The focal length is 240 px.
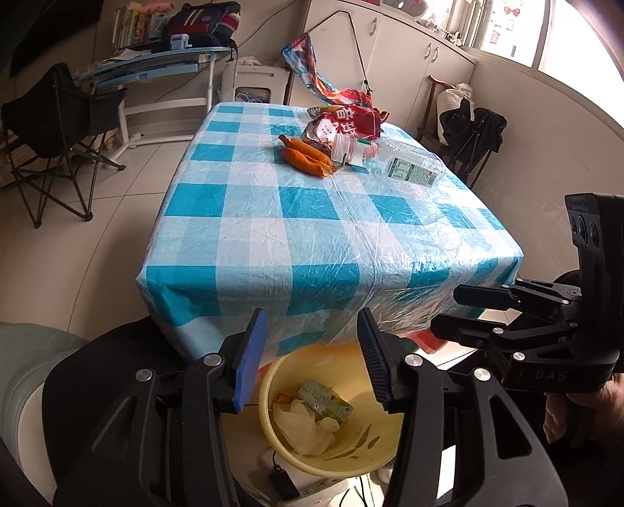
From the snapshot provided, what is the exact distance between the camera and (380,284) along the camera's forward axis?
7.80 inches

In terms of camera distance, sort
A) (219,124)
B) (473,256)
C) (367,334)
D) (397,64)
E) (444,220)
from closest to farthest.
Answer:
(367,334) < (473,256) < (444,220) < (219,124) < (397,64)

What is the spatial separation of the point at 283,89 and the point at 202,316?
1317 mm

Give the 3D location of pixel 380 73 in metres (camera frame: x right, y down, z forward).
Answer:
(0.412, -1.054, 1.067)

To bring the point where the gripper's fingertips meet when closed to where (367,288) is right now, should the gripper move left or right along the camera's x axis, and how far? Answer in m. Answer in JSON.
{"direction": "right", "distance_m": 0.048}

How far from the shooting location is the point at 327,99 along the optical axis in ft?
3.641

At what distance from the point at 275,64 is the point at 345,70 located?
38.6 cm

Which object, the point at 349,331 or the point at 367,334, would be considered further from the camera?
the point at 349,331

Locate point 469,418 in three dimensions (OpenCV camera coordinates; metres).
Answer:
(0.049, 0.051, 0.049)

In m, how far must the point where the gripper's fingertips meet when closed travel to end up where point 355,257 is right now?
0.083

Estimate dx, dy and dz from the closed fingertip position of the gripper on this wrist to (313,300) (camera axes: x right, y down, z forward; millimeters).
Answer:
(3, 4, 62)

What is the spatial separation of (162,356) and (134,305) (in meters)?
0.491

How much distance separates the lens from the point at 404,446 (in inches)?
1.64

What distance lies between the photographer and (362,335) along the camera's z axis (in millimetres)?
100

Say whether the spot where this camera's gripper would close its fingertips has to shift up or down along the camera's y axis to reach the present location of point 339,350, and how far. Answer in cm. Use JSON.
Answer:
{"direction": "down", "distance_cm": 12.9}

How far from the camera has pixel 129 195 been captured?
0.814 m

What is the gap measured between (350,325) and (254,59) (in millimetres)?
1463

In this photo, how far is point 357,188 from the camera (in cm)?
28.5

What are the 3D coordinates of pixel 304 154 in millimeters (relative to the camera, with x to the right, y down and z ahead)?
(-8, -129, 294)

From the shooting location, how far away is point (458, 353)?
636mm

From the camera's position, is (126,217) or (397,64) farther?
(397,64)

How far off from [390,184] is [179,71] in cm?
107.1

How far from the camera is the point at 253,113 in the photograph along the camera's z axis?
1.400ft

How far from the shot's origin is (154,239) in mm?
166

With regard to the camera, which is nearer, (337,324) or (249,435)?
(337,324)

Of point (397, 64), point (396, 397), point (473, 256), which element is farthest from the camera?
point (397, 64)
